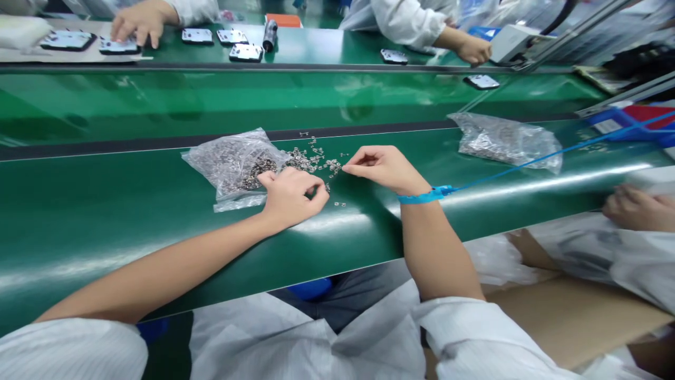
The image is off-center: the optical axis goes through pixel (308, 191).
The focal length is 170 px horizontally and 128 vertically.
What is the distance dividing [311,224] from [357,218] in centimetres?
9.6

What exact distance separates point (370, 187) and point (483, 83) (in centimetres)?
72.6

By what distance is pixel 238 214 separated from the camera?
11.48 inches

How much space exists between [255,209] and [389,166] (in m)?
0.239

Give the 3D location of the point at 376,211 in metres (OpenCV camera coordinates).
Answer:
(0.145, 0.057, 0.354)

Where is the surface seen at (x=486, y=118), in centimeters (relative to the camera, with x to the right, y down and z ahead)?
(51.1, -27.4, 47.7)

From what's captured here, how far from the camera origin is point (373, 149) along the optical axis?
25.8 centimetres

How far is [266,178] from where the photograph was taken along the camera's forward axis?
268 mm

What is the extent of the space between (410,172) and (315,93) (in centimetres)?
94.8

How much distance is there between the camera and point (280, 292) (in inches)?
15.73

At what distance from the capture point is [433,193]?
232 millimetres

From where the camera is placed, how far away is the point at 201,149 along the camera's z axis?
28.9 centimetres

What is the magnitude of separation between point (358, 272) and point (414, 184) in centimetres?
36.2

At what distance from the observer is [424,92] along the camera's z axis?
113.7 cm

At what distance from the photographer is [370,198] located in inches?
14.32

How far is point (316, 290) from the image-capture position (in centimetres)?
45.9

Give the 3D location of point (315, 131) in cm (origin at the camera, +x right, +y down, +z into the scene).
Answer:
(2.7, -34.5, 72.6)

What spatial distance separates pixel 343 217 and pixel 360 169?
12.3cm
